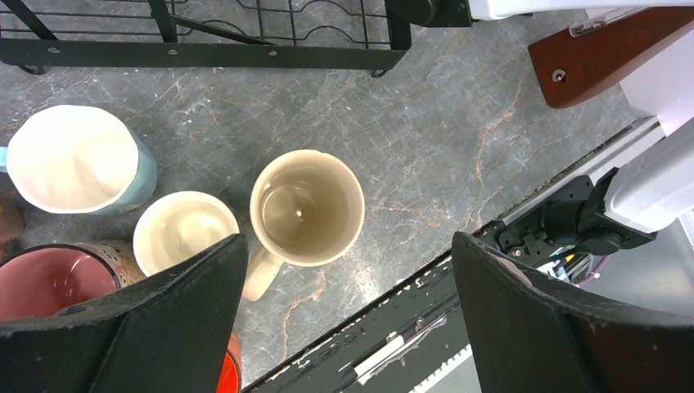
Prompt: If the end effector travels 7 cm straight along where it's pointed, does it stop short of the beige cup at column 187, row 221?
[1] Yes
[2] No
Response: [1]

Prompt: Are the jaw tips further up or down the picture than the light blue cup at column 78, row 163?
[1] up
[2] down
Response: [2]

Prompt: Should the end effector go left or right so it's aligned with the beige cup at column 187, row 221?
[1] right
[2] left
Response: [2]

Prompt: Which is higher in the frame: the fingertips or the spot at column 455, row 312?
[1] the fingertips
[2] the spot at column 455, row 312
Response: [1]

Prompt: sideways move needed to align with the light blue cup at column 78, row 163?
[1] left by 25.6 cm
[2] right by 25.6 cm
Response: [1]

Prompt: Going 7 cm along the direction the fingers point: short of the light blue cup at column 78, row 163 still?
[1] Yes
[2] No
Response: [1]

